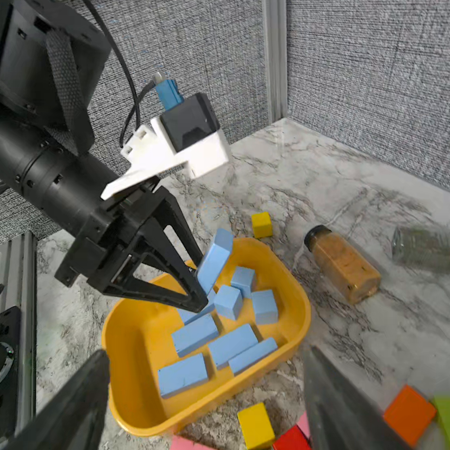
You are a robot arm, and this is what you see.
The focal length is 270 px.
Query: Reading the photo as a north-up map, which of the long blue block at column 198, row 332 or the yellow cube at column 253, row 417 would you reach first when walking in from its southern edge?
Result: the yellow cube
Query: Between the yellow tray at column 140, row 325 and the image centre, which has the smaller pixel x-coordinate, the object or the centre?
Result: the object
Query: After exchanging the two side halves of this picture, would the left half contain the part of the yellow tray at column 140, row 325?
Result: no
